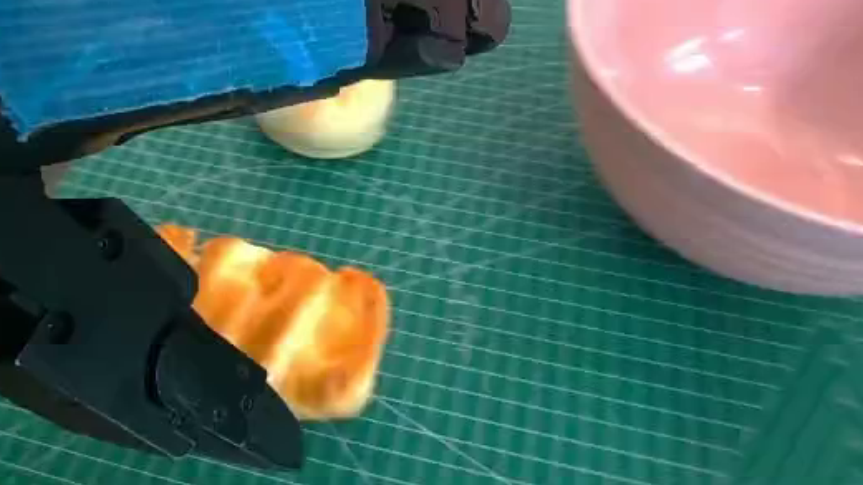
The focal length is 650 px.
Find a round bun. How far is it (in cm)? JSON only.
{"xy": [327, 116], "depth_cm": 30.2}
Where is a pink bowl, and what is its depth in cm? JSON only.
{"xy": [762, 78], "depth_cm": 33.8}
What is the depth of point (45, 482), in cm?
23.6
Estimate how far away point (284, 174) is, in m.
0.325
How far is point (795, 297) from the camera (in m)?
0.274
